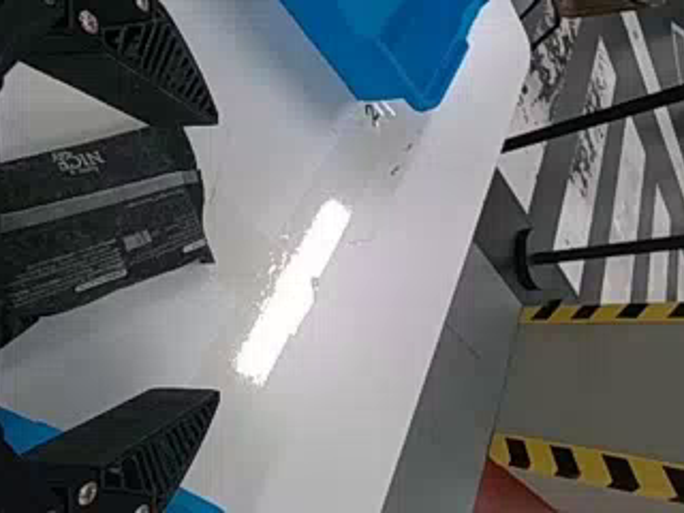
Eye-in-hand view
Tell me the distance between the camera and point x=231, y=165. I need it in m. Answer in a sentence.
As far as I can tell, point x=231, y=165 is 0.330m from the camera.
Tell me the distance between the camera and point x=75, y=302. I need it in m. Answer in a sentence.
Point x=75, y=302 appears at a camera distance of 0.238m.
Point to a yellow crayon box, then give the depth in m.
There isn't a yellow crayon box in this view.
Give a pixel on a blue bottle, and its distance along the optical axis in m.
I can't answer that: there isn't a blue bottle in the photo.
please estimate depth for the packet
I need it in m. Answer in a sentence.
In camera coordinates, the packet has a depth of 0.239m.
